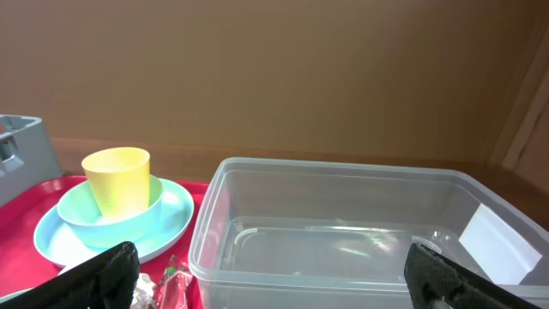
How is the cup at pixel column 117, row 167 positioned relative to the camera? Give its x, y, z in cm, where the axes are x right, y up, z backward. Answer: (-19.2, -1.8, -34.3)
